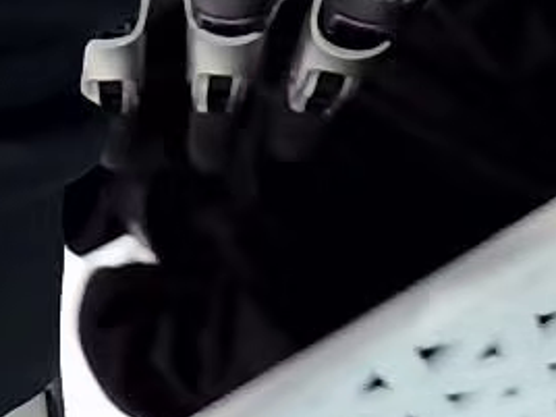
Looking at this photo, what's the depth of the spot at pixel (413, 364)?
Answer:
10.2 centimetres
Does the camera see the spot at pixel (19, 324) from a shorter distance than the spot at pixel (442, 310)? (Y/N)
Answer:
Y
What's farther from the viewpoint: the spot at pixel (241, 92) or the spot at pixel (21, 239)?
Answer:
the spot at pixel (241, 92)
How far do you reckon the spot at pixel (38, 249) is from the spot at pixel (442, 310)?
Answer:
5.8 centimetres
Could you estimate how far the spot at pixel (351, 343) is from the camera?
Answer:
9.7 centimetres
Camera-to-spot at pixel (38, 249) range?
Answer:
6.3 centimetres
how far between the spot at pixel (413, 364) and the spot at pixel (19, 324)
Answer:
6.3 centimetres
